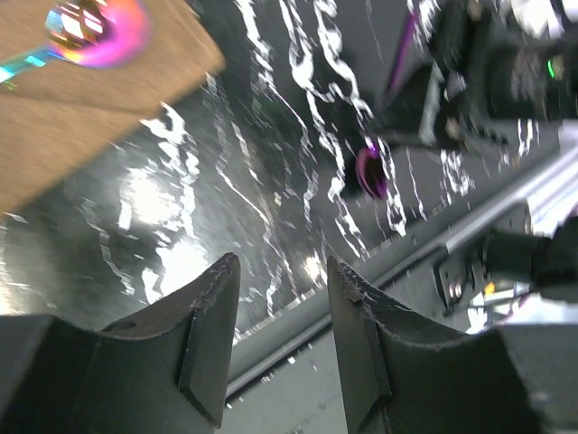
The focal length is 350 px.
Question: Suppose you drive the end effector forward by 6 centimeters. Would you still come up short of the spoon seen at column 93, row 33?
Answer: yes

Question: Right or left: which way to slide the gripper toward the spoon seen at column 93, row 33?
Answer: left

